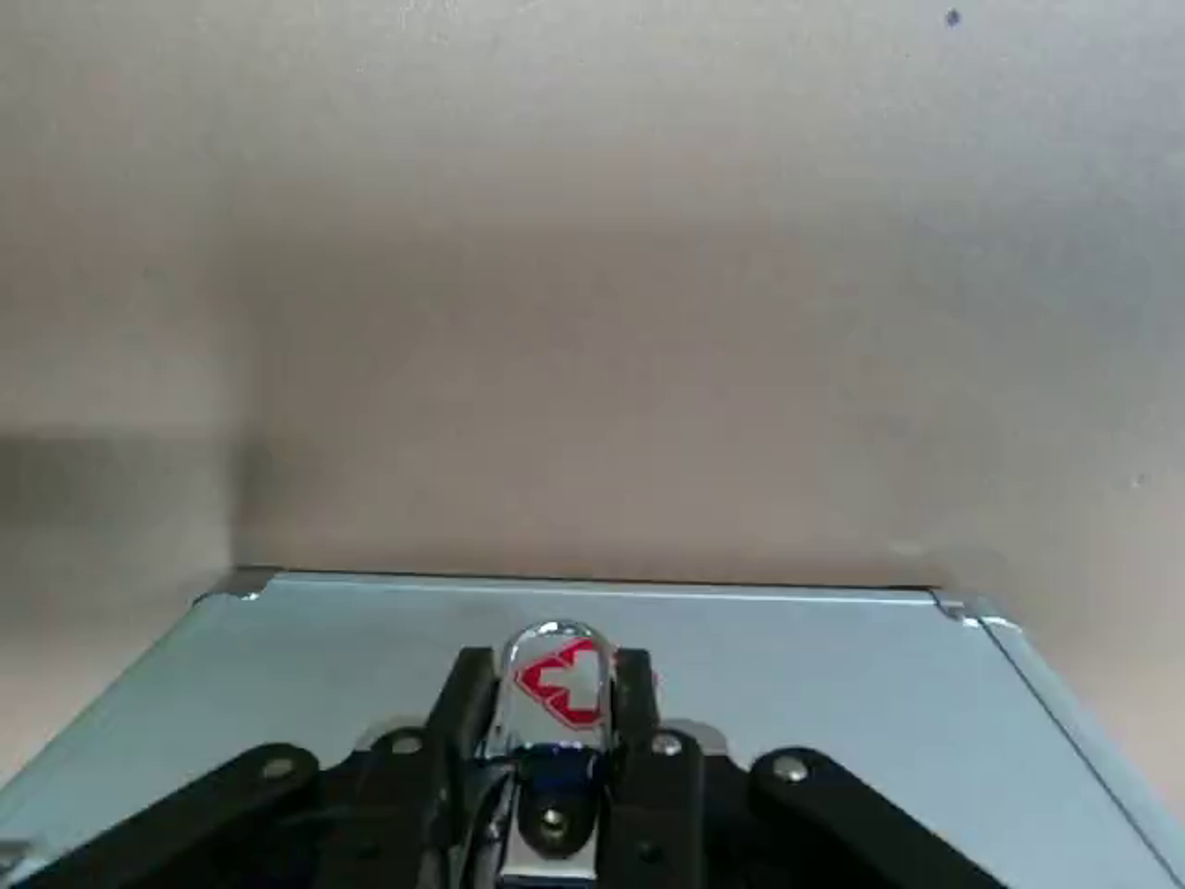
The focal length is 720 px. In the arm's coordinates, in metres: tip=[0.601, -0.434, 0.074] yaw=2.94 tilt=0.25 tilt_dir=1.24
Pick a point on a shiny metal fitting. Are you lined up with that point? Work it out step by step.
Shiny metal fitting: pixel (561, 684)
Spot straight below the gripper: (557, 687)
Gap right in the image ≈ -0.001 m
Gap up in the image ≈ -0.007 m
Image right, in the arm's axes = (cos(yaw), sin(yaw)) = (cos(2.94), sin(2.94)) = (-0.980, 0.200)
Image up, in the arm's axes = (-sin(yaw), cos(yaw)) = (-0.200, -0.980)
Move = gap right · image right + gap up · image up = -0.001 · (-0.980, 0.200) + (-0.007) · (-0.200, -0.980) = (0.002, 0.007) m
Goal = tip + move = (0.601, -0.434) + (0.002, 0.007) = (0.603, -0.427) m
Distance to move = √(0.002² + 0.007²) = 0.007 m
Lined up (within 0.02 m)? 0.007 < 0.02, so yes
